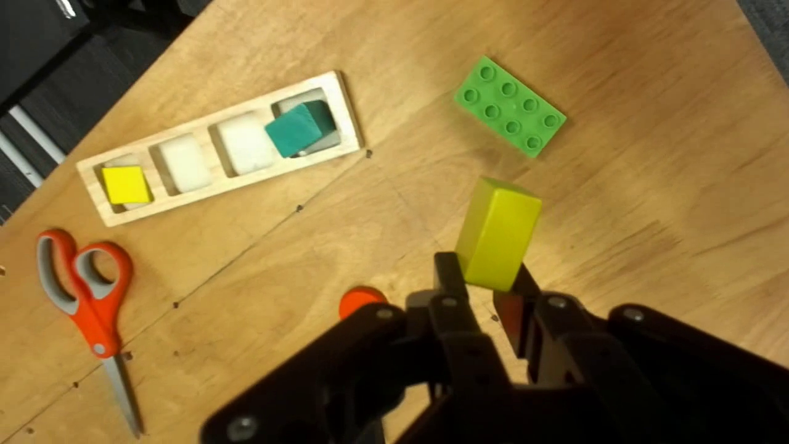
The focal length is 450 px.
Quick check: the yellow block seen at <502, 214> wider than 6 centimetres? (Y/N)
N
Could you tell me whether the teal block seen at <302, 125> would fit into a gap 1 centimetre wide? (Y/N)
N
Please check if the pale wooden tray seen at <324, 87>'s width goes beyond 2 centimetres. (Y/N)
Y
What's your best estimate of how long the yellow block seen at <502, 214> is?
I'd guess 3.5 centimetres.
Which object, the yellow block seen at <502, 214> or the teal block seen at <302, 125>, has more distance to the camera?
Probably the teal block.
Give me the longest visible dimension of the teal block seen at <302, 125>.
My estimate is 4.3 centimetres.
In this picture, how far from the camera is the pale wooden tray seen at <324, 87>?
The pale wooden tray seen at <324, 87> sits about 29.6 centimetres away.
